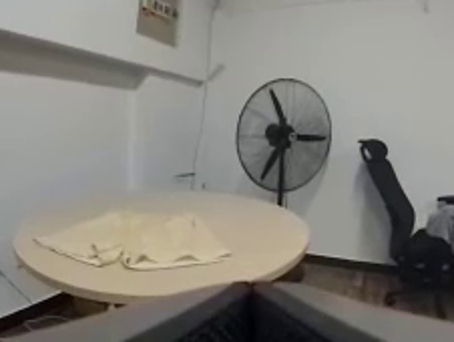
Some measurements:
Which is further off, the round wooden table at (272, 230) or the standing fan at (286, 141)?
the standing fan
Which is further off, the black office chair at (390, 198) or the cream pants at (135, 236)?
the black office chair
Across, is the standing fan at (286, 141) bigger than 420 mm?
yes
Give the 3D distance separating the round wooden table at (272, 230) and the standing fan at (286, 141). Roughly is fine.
1.05 m
